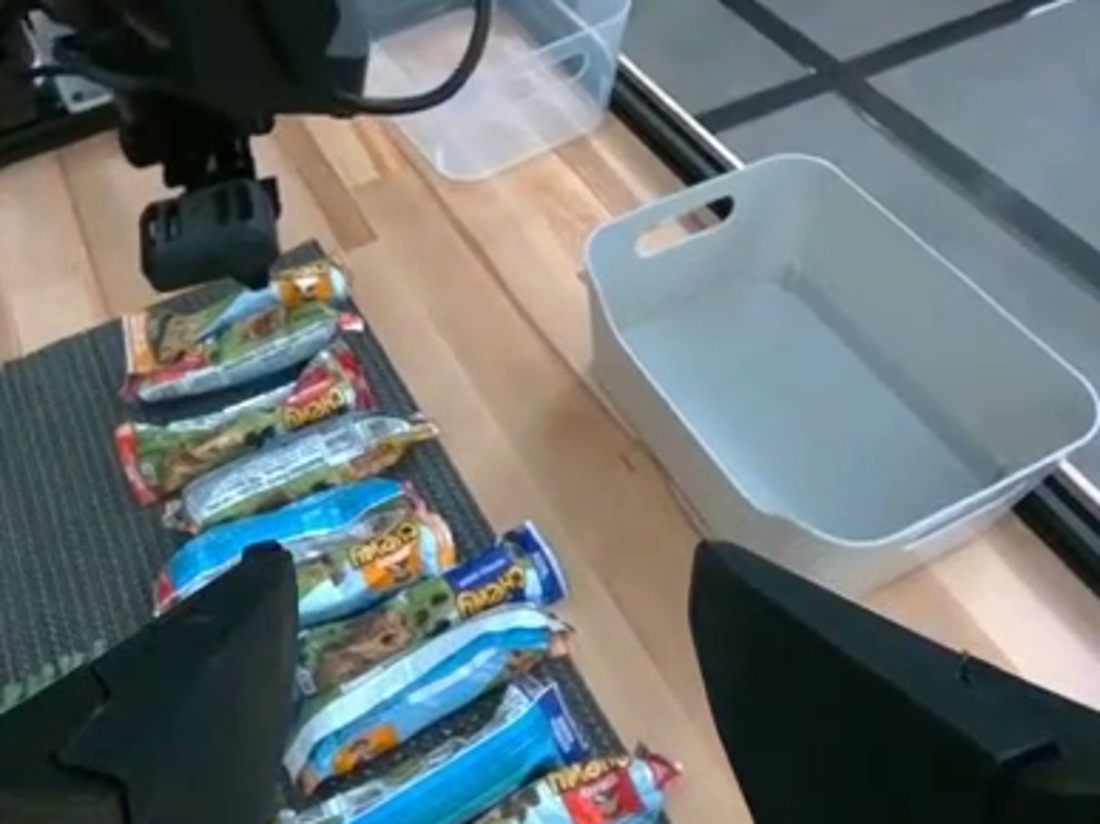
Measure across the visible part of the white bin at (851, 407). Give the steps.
Actual span: about 15.5 cm
Opposite edges: (675, 481), (936, 253)
Apparent span = sqrt((936 - 675)^2 + (481 - 253)^2) = 347 px
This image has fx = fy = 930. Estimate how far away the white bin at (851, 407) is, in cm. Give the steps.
Depth = focal length * actual span / apparent span = 930 * 15.5 / 347 = 41.5 cm
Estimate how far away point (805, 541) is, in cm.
34.8
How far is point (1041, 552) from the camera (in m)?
0.410
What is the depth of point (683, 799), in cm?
36.2
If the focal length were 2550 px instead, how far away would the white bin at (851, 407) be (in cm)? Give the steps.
Depth = focal length * actual span / apparent span = 2550 * 15.5 / 347 = 113.9 cm
